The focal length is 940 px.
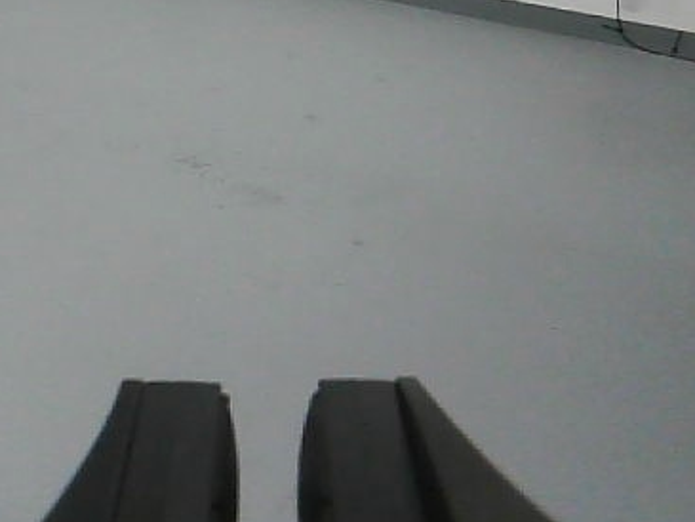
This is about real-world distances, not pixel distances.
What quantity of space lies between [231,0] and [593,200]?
76.91 inches

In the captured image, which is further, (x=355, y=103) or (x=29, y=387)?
(x=355, y=103)

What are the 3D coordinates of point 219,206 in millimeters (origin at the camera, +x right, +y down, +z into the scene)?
(-296, -126, 2161)

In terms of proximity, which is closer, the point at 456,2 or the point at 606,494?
the point at 606,494

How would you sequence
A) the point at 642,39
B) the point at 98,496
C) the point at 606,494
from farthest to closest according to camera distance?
1. the point at 642,39
2. the point at 606,494
3. the point at 98,496

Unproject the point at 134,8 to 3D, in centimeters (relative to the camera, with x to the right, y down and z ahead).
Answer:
(-81.9, -97.1, 352.1)

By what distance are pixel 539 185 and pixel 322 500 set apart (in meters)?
2.39

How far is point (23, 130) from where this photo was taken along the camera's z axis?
2.42 meters

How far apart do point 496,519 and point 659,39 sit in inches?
150.53

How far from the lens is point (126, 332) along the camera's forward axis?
1685mm

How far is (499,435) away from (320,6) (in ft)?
8.55

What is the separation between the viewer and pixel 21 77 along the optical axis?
108.53 inches

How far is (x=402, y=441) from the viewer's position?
136mm

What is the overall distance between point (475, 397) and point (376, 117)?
4.258ft

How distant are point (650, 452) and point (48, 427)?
949 mm

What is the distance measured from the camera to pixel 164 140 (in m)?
2.45

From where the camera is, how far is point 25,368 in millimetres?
1567

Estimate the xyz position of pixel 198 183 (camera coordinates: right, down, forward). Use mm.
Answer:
(-359, -186, 2247)

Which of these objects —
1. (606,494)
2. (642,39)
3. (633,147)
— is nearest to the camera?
(606,494)

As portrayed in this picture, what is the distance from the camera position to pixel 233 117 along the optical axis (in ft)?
8.69

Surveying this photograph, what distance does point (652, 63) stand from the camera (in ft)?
11.45

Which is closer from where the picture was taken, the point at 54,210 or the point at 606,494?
the point at 606,494

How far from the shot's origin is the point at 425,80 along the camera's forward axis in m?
3.10
